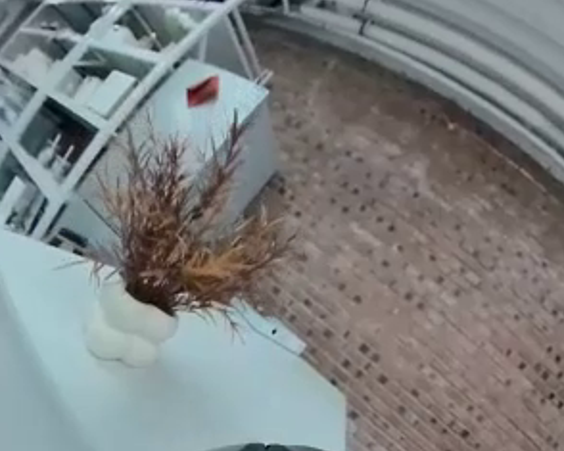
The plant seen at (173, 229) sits 0.28 meters from the camera.
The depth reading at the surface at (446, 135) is 1.77 meters.
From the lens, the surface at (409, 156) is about 1.76 meters away.
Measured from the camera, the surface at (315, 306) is 1.54 meters away.
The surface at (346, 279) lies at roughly 1.56 meters from the camera.
